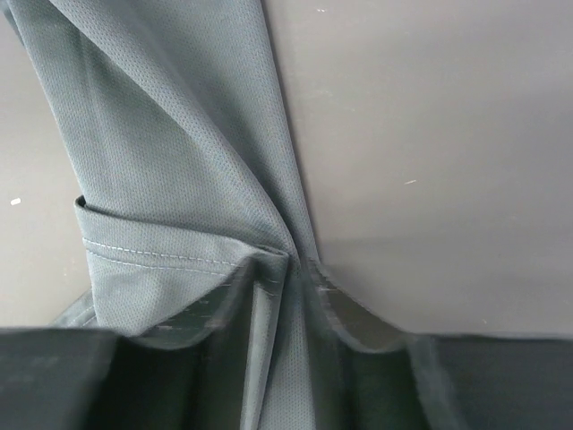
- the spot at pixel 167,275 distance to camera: 6 in
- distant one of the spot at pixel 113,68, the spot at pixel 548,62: the spot at pixel 113,68
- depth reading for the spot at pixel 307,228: 6 in
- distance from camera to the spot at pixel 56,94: 6 in
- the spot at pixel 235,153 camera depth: 6 in
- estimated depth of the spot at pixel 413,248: 6 in
